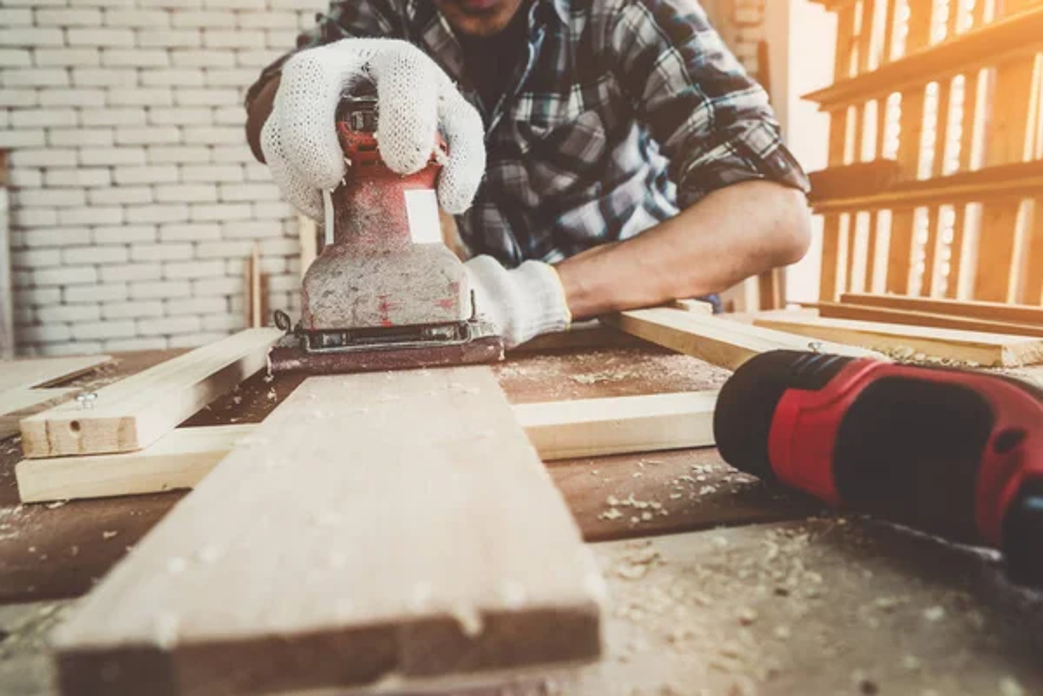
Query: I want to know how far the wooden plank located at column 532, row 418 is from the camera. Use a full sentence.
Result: The camera sees the wooden plank located at column 532, row 418 at a depth of 40.9 cm.
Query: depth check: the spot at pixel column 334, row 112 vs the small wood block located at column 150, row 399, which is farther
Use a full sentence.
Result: Of the spot at pixel column 334, row 112 and the small wood block located at column 150, row 399, the camera is farther from the spot at pixel column 334, row 112.
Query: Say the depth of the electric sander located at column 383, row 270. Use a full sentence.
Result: In this image, the depth of the electric sander located at column 383, row 270 is roughly 48.5 cm.
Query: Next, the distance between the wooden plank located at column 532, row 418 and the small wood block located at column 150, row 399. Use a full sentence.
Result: The distance from the wooden plank located at column 532, row 418 to the small wood block located at column 150, row 399 is 18.0 cm.
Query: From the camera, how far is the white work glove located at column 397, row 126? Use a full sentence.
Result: The camera sees the white work glove located at column 397, row 126 at a depth of 47.4 cm.
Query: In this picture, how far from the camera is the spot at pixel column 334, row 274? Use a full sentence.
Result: Seen from the camera, the spot at pixel column 334, row 274 lies at a depth of 48.4 cm.
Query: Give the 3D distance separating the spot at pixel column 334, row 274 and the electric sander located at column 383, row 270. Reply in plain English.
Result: Straight-line distance, the spot at pixel column 334, row 274 to the electric sander located at column 383, row 270: 2.7 cm.
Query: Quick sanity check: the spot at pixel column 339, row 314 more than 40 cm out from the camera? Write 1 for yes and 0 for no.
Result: 1
